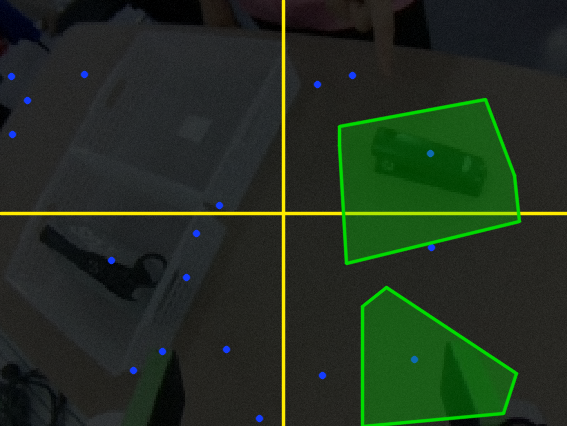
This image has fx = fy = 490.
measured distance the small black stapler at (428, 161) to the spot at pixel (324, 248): 14.4 cm
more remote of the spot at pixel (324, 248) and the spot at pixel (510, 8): the spot at pixel (510, 8)
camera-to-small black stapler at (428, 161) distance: 46.1 cm
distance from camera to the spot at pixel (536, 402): 37.3 cm
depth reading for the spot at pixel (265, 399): 48.3 cm
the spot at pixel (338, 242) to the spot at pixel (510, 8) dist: 156.1 cm
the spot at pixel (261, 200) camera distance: 58.2 cm
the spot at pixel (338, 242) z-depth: 51.9 cm
